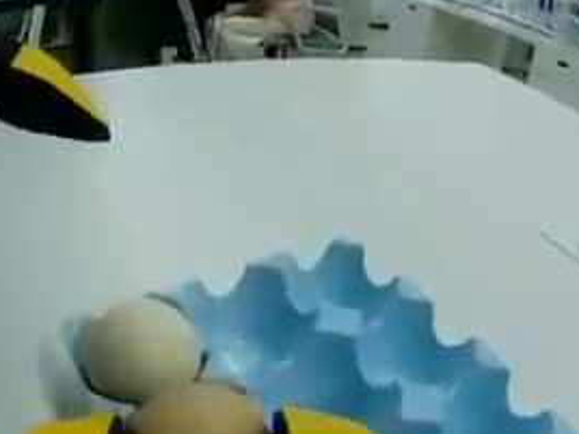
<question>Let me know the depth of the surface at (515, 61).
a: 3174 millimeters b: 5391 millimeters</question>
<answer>a: 3174 millimeters</answer>
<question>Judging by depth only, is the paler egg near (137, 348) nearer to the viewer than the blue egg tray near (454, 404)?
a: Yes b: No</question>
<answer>a: Yes</answer>
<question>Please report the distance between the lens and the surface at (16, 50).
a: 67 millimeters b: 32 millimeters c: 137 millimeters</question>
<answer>c: 137 millimeters</answer>
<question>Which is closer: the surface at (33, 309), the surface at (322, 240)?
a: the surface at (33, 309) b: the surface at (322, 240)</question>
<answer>a: the surface at (33, 309)</answer>
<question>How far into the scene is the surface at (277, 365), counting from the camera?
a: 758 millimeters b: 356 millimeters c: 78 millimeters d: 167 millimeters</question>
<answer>d: 167 millimeters</answer>
